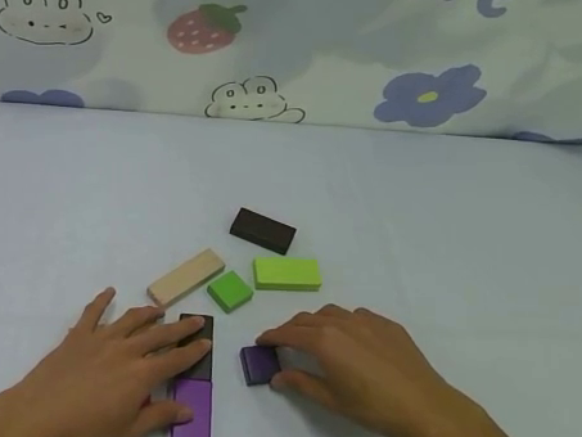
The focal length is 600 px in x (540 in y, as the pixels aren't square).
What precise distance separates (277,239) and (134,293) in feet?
0.504

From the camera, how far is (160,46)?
58.2cm

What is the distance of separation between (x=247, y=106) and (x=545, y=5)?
31.4cm

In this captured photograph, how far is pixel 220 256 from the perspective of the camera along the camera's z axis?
58.3 centimetres

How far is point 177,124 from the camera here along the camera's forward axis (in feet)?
2.280

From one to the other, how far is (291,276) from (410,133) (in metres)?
0.286

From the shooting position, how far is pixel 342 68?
649 mm

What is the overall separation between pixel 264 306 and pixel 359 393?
140mm

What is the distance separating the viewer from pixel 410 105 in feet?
2.350

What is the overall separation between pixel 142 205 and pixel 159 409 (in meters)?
0.235

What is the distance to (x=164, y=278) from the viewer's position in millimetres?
554

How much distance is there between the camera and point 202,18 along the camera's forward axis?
21.80 inches

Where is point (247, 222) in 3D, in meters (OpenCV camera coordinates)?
(-0.044, 0.004, 0.614)

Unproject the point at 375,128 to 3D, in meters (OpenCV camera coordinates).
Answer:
(0.102, -0.122, 0.755)

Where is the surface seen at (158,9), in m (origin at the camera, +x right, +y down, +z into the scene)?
(-0.124, -0.220, 0.537)

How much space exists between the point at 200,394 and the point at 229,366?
40mm

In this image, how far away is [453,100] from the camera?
71.9 centimetres

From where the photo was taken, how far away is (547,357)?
2.027 feet
